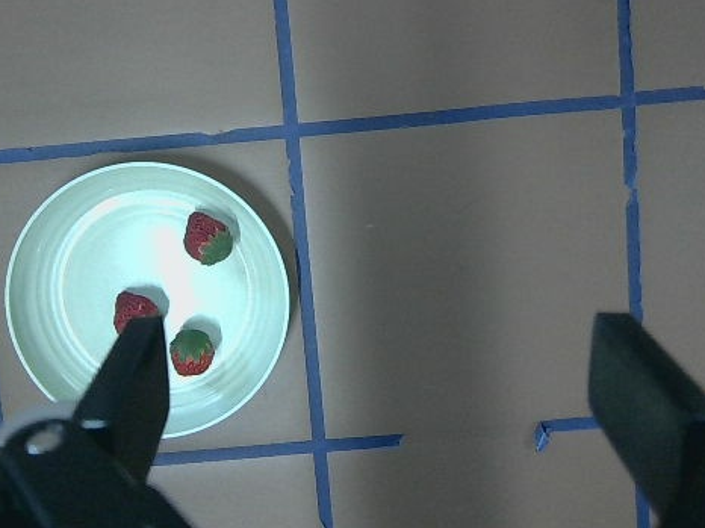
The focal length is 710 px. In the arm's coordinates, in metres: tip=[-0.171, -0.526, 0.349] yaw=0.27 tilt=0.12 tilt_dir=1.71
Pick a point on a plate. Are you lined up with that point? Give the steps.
Plate: pixel (105, 238)
Going straight down, the gripper lands at: (347, 178)
Offset right in the image ≈ -0.175 m
Offset up in the image ≈ -0.040 m
Image right, in the arm's axes = (cos(yaw), sin(yaw)) = (cos(0.27), sin(0.27)) = (0.964, 0.267)
Image up, in the arm's axes = (-sin(yaw), cos(yaw)) = (-0.267, 0.964)
Move = offset right × image right + offset up × image up = -0.175 × (0.964, 0.267) + (-0.040) × (-0.267, 0.964) = (-0.158, -0.085) m
Goal = tip + move = (-0.171, -0.526) + (-0.158, -0.085) = (-0.329, -0.611) m
Length of the move = √((-0.158)² + (-0.085)²) = 0.179 m
Lined up (within 0.02 m)? 0.179 ≥ 0.02, so no
